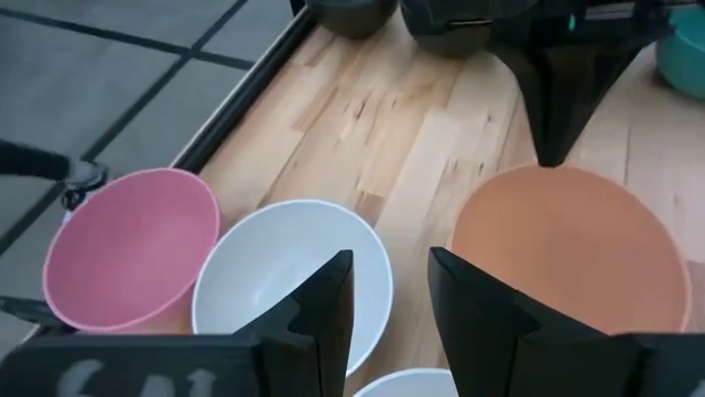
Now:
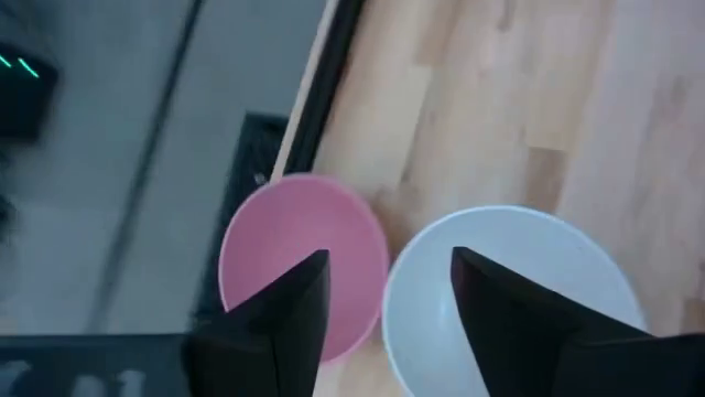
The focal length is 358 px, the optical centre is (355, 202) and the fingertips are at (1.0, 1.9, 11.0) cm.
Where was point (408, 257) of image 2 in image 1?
[235, 231]
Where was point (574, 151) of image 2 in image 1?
[389, 198]
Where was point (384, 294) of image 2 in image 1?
[205, 263]
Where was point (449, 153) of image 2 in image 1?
[303, 189]
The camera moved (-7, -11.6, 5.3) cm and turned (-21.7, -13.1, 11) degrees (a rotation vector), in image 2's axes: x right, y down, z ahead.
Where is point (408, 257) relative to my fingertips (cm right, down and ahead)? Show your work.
In image 1: (235, 231)
Lens distortion: small
Corrected for the turn = (235, 231) rotated by (21.7, 13.1, -11) degrees = (314, 109)
Parallax in y = 109 - 257 = -148 px
Pixels from centre = 109 - 202 = -93 px
Depth = (focal length · move down - pixels from centre · move ahead) / parallax = (358 · (-11.6) - (-93) · 5.3) / (-148) = (-4152.8 - (-492.9)) / (-148) = -3659.9 / (-148) = 24.7 cm
Right of the camera = (x - centre x) · depth / focal length = (408 - 355) · 24.7 / 358 = 3.7 cm
Down from the camera = (y - centre y) · depth / focal length = (257 - 202) · 24.7 / 358 = 3.8 cm
Offset = (right, down, depth) - fingertips = (3.7, 3.8, 24.7) - (1.0, 1.9, 11.0) = (2.7, 1.9, 13.7) cm
Between the fingers? no
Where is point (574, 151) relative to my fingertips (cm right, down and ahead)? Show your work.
In image 1: (389, 198)
Lens distortion: small
Corrected for the turn = (389, 198) rotated by (21.7, 13.1, -11) degrees = (466, 35)
Parallax in y = 35 - 151 = -116 px
Pixels from centre = 35 - 202 = -167 px
Depth = (focal length · move down - pixels from centre · move ahead) / parallax = (358 · (-11.6) - (-167) · 5.3) / (-116) = (-4152.8 - (-885.1)) / (-116) = -3267.7 / (-116) = 28.2 cm
Right of the camera = (x - centre x) · depth / focal length = (574 - 355) · 28.2 / 358 = 17.3 cm
Down from the camera = (y - centre y) · depth / focal length = (151 - 202) · 28.2 / 358 = -4.0 cm
Offset = (right, down, depth) - fingertips = (17.3, -4.0, 28.2) - (1.0, 1.9, 11.0) = (16.3, -5.9, 17.2) cm
Between the fingers? no
